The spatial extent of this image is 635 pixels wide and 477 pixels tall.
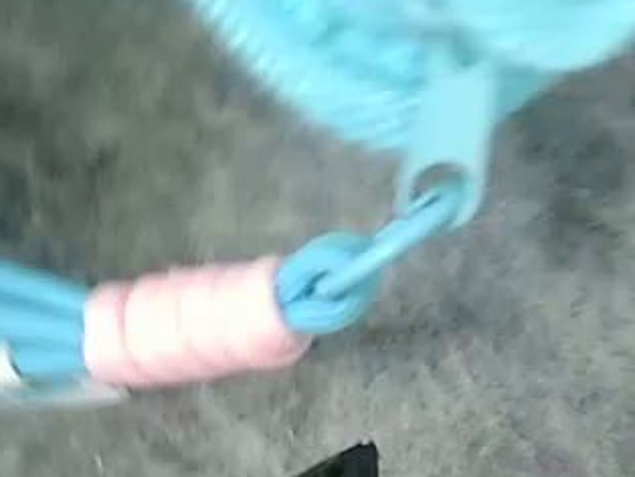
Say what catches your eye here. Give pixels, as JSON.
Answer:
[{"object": "pink bead", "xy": [189, 324]}]

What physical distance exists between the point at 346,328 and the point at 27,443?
60mm

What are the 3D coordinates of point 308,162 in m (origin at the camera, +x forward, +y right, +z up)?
(0.177, -0.002, 0.014)

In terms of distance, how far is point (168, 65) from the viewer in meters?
0.179

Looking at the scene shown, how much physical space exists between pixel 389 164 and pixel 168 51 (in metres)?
0.045

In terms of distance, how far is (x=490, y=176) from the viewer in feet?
0.581

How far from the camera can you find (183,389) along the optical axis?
17.1 centimetres

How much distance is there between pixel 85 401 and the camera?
0.170 meters

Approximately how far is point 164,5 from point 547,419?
106mm

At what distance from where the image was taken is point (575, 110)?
0.588ft

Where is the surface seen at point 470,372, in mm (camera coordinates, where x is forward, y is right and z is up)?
(172, 29, -26)

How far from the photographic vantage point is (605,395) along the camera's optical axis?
172 millimetres

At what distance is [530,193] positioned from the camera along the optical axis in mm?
177

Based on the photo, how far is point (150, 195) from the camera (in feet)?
0.576

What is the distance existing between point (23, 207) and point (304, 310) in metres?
0.061
